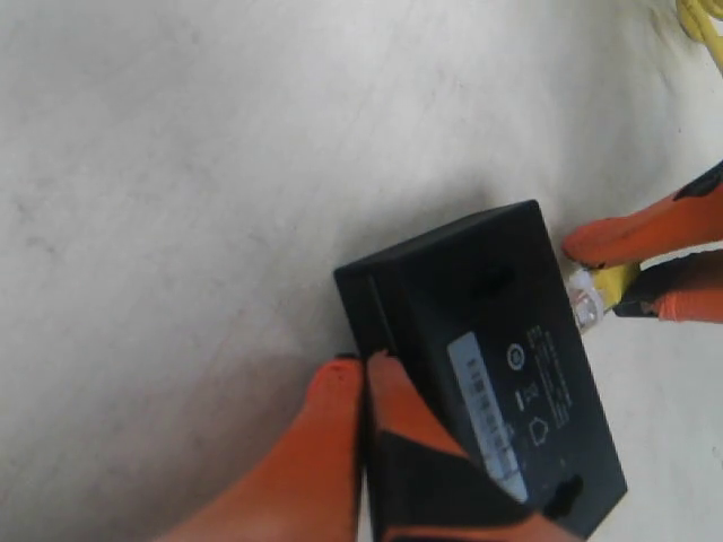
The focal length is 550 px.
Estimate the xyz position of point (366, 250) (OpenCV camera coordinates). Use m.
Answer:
(0.002, 0.001, 0.142)

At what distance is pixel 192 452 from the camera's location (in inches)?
4.32

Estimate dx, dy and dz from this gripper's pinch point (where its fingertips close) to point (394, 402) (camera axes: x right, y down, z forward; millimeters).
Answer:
(4, -6, -26)

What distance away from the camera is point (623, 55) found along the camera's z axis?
0.782 ft

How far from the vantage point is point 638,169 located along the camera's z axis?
23.1 cm

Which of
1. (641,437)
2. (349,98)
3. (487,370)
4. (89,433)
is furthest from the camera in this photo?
(641,437)

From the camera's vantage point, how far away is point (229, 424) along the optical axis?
115 millimetres

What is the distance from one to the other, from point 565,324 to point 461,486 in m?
0.08

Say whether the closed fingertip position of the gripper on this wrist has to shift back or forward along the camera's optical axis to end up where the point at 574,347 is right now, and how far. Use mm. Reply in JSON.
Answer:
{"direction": "forward", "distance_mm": 24}

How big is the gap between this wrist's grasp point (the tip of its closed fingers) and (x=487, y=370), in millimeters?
27

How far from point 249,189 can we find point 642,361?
6.48 inches

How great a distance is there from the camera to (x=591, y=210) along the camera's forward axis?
0.21 meters

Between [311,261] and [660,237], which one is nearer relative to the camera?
[311,261]

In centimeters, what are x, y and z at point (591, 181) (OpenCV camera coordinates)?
(8.7, -2.4, 20.9)

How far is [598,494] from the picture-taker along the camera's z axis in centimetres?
14.2

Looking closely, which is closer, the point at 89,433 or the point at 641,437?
the point at 89,433

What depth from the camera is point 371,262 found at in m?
0.12

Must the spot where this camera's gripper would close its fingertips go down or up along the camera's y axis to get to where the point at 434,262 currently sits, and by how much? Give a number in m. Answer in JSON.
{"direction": "up", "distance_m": 0.028}

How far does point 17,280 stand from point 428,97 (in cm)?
11.6

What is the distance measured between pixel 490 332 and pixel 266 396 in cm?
5.2

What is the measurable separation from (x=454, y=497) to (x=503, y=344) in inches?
2.53

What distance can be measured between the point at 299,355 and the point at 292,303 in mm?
12

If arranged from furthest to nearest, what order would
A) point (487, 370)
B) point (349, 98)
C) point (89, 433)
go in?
point (349, 98) → point (487, 370) → point (89, 433)

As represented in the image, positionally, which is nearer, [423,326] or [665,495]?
[423,326]

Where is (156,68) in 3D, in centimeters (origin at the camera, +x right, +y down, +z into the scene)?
(-4.3, -3.7, 11.8)

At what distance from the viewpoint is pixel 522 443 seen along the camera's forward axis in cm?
12.8

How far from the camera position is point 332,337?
0.13 meters
